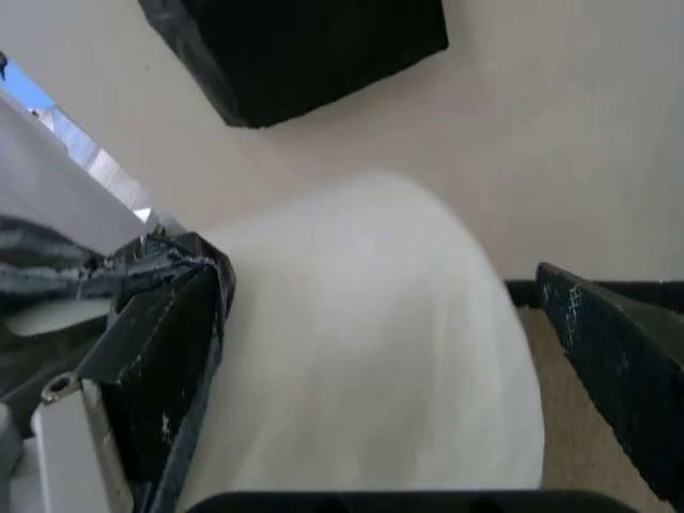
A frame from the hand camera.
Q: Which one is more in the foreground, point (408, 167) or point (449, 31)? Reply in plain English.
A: When point (408, 167) and point (449, 31) are compared by distance to the camera, the closer is point (449, 31).
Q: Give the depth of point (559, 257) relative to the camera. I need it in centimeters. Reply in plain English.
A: The picture puts point (559, 257) at a depth of 47.2 centimetres.
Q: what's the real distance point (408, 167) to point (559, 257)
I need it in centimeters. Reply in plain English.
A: Taking depth into account, point (408, 167) and point (559, 257) are 23.2 centimetres apart.
